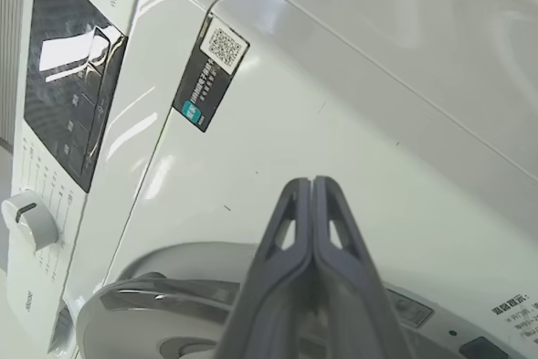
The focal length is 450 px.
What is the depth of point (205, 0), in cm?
20.3
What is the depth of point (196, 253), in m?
0.286
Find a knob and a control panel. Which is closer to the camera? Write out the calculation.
Knob: pixel (29, 222), depth ≈ 35.9 cm
Control panel: pixel (69, 73), depth ≈ 27.4 cm
Comparison: 27.4 < 35.9
Answer: control panel
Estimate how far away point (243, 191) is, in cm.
24.4
